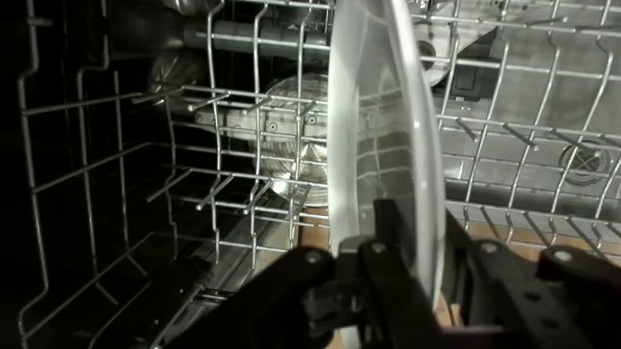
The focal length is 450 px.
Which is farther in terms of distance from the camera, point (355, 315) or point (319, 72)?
point (319, 72)

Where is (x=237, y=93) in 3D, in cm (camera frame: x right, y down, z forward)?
(-6.7, -7.4, 41.8)

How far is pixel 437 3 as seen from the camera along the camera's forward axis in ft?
1.33

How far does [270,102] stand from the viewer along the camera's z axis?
0.46 metres

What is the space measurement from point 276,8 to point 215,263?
270 millimetres

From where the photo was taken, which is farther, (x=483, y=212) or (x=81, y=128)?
(x=483, y=212)

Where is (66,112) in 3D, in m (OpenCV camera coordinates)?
(-0.185, -0.047, 0.353)

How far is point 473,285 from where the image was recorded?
0.410 ft

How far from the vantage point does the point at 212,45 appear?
40.8 centimetres

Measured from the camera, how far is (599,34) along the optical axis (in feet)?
1.26

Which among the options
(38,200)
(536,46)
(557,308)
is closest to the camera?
(557,308)

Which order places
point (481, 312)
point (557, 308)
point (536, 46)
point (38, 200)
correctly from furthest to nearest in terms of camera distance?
point (536, 46) → point (38, 200) → point (481, 312) → point (557, 308)

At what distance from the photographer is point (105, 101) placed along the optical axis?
0.39m

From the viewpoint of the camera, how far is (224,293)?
1.518ft

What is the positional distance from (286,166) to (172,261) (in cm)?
16.3

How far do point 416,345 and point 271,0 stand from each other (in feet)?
1.24

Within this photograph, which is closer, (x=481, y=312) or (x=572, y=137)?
(x=481, y=312)

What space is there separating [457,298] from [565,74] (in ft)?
1.01

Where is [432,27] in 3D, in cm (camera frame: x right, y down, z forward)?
(11.2, -13.5, 41.1)

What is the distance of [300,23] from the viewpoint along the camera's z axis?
38.4cm

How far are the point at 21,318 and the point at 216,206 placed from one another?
0.680 feet

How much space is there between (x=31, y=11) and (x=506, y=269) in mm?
323

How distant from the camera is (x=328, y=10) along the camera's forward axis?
0.41m
